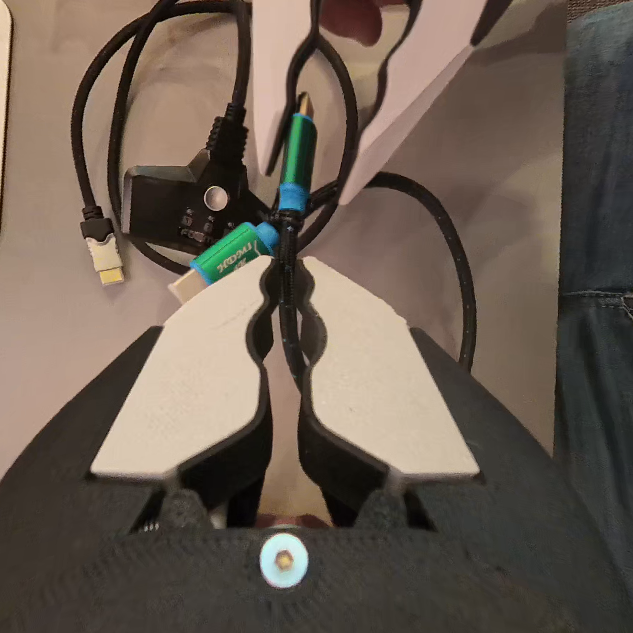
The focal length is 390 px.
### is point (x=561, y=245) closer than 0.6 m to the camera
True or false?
True.

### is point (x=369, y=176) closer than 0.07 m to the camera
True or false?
False.

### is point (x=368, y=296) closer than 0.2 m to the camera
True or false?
True.

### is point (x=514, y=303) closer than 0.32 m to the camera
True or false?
True.

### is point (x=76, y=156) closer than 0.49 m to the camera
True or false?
True.

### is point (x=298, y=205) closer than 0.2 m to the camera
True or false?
True.

